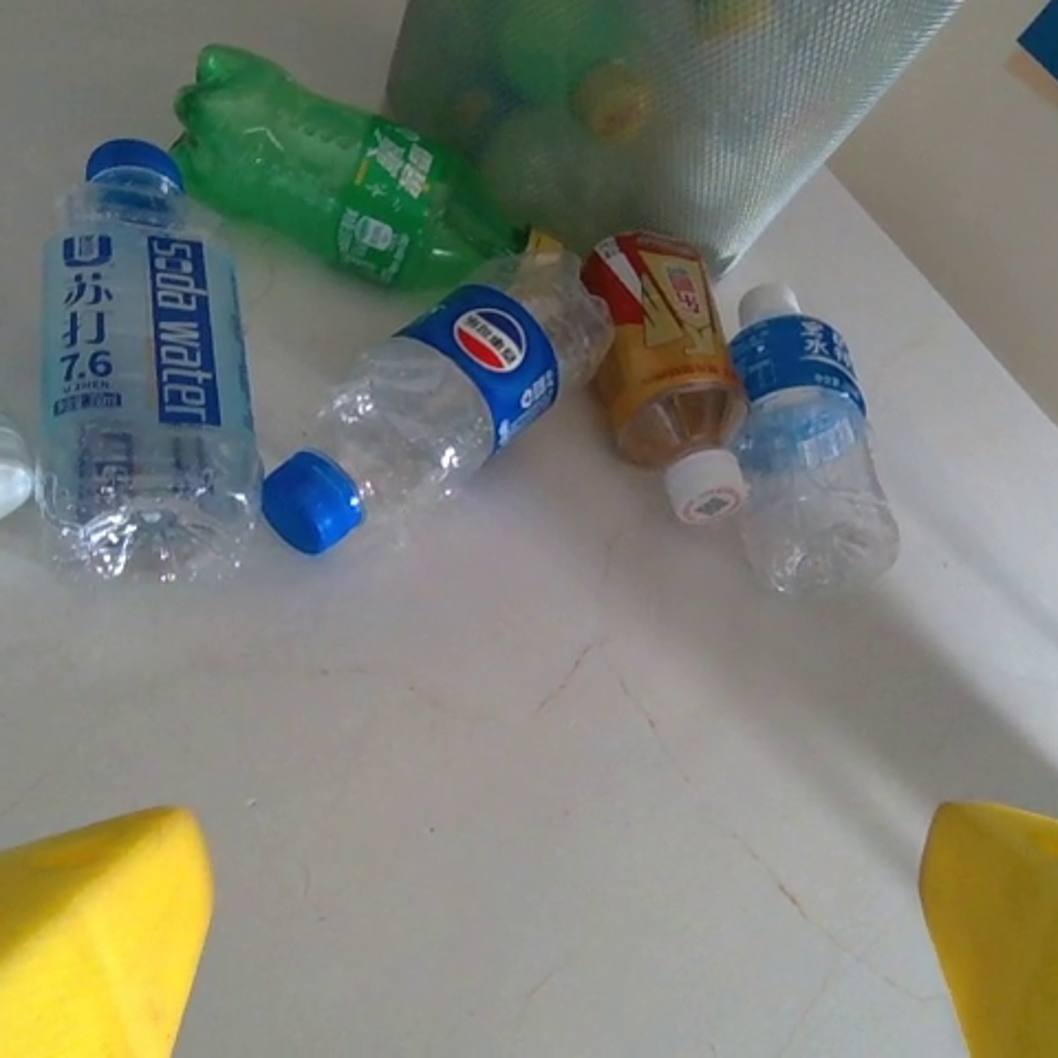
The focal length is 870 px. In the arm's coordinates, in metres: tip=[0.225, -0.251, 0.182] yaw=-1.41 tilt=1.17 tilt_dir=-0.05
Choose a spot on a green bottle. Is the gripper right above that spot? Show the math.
Green bottle: pixel (380, 199)
Going straight down, the gripper lands at: (268, 1052)
Error right in the picture ≈ -0.023 m, after correcting for the viewing angle (in raw pixels, the point is right of the landing spot)
Error up in the picture ≈ 0.276 m
Picture right, in the arm's axes = (cos(yaw), sin(yaw)) = (cos(-1.41), sin(-1.41)) = (0.160, -0.987)
Picture up, in the arm's axes = (-sin(yaw), cos(yaw)) = (0.987, 0.160)
Move = error right * picture right + error up * picture up = -0.023 * (0.160, -0.987) + 0.276 * (0.987, 0.160) = (0.269, 0.067) m
Target = tip + move = (0.225, -0.251) + (0.269, 0.067) = (0.494, -0.184) m
Length of the move = sqrt(0.269^2 + 0.067^2) = 0.277 m
Lined up (within 0.02 m)? 0.277 >= 0.02, so no
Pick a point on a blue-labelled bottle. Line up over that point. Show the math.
Blue-labelled bottle: pixel (148, 461)
Going straight down, the gripper lands at: (268, 1052)
Error right in the picture ≈ -0.066 m
Error up in the picture ≈ 0.122 m
Picture right, in the arm's axes = (cos(yaw), sin(yaw)) = (cos(-1.41), sin(-1.41)) = (0.160, -0.987)
Picture up, in the arm's axes = (-sin(yaw), cos(yaw)) = (0.987, 0.160)
Move = error right * picture right + error up * picture up = -0.066 * (0.160, -0.987) + 0.122 * (0.987, 0.160) = (0.110, 0.085) m
Target = tip + move = (0.225, -0.251) + (0.110, 0.085) = (0.335, -0.166) m
Length of the move = sqrt(0.110^2 + 0.085^2) = 0.139 m
Lined up before the move (within 0.02 m)? 0.139 >= 0.02, so no
